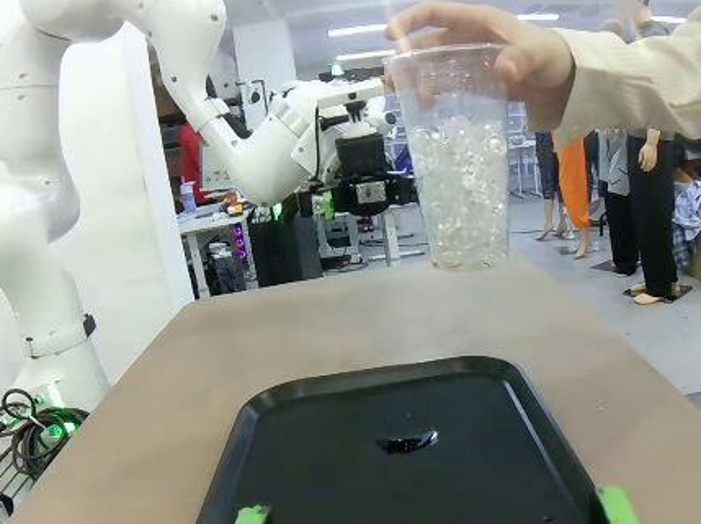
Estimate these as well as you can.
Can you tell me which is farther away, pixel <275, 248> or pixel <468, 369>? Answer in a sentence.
Of pixel <275, 248> and pixel <468, 369>, the more distant from the viewpoint is pixel <275, 248>.

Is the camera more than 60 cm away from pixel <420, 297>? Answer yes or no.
yes

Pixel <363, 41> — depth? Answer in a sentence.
The photo places pixel <363, 41> at a depth of 555.5 cm.

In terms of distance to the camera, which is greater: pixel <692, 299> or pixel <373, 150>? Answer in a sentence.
Seen from the camera, of pixel <692, 299> and pixel <373, 150> the further one is pixel <692, 299>.

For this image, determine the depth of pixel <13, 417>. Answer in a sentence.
The camera's distance to pixel <13, 417> comes out to 76.6 cm.

